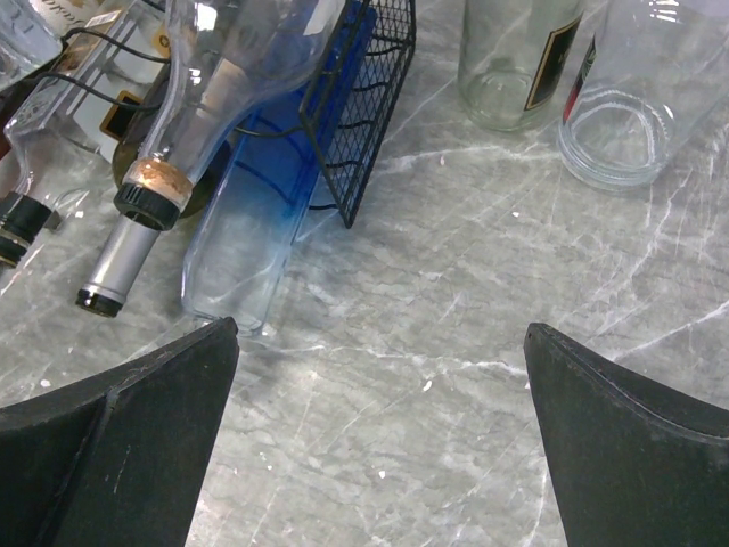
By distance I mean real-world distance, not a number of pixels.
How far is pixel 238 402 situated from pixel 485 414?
17.9 cm

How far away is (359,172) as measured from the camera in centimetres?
41.3

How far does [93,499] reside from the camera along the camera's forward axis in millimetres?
84

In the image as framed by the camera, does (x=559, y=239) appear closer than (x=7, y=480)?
No

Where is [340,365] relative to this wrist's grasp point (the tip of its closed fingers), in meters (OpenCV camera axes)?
(-0.022, 0.050, 0.220)

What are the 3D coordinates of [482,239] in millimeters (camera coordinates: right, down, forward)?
(94, -27, 388)

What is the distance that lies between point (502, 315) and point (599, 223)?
11.0cm

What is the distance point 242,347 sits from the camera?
383 mm

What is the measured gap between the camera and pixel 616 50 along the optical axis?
29.2cm

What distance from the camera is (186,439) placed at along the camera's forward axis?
4.65 inches

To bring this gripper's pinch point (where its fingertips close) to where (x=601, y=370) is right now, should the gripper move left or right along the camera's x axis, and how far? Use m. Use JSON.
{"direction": "right", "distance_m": 0.044}

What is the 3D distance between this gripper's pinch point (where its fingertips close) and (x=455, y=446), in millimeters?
225

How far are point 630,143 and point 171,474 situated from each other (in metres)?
0.406

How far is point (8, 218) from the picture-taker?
14.19 inches

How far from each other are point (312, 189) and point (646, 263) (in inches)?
10.39

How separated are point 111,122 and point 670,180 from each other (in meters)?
0.447

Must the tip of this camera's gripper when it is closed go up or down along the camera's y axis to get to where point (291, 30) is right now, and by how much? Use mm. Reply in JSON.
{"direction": "up", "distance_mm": 151}

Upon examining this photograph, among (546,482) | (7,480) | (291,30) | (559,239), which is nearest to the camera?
(7,480)

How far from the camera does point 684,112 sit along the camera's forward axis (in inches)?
12.47

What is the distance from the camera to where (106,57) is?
15.28 inches

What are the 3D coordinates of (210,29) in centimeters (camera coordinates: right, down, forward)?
(-7.9, -12.5, 25.7)

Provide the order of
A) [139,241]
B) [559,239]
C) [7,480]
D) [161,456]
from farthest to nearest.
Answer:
[559,239] > [139,241] > [161,456] > [7,480]

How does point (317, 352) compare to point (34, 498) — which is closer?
point (34, 498)

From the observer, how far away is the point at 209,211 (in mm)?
325

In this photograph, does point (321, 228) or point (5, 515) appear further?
point (321, 228)

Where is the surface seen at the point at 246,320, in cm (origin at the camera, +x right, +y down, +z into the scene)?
(-7.4, 3.0, 31.7)

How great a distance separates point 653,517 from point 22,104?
517 millimetres
